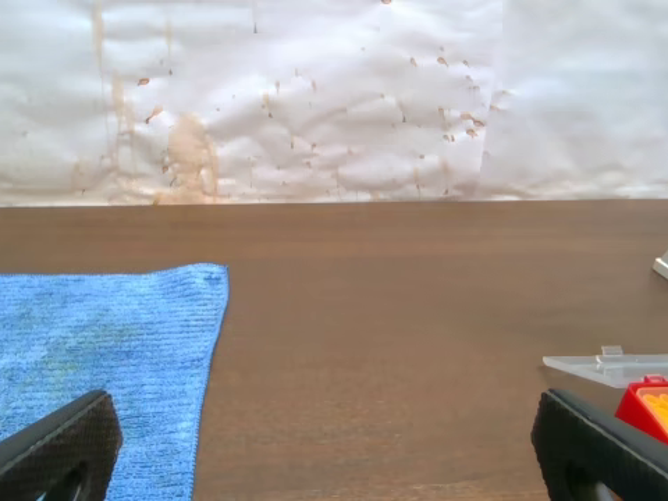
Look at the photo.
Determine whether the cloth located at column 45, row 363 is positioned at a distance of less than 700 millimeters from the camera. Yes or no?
yes

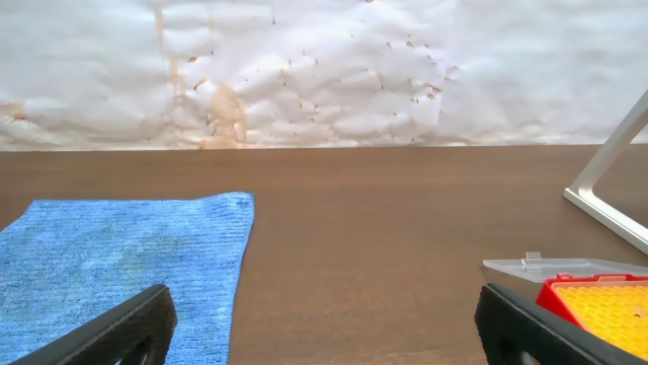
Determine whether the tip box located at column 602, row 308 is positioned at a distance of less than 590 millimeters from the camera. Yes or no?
yes

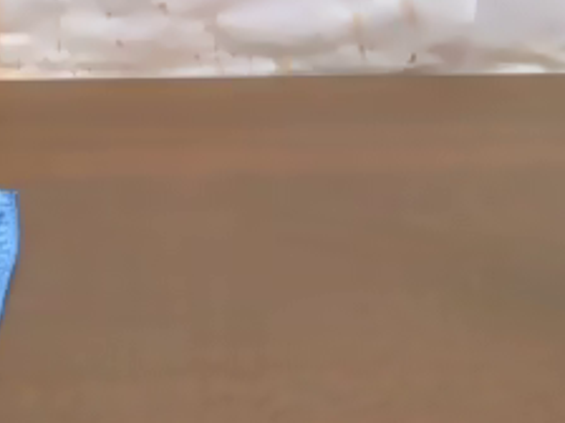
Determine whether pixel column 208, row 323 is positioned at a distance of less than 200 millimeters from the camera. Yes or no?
no

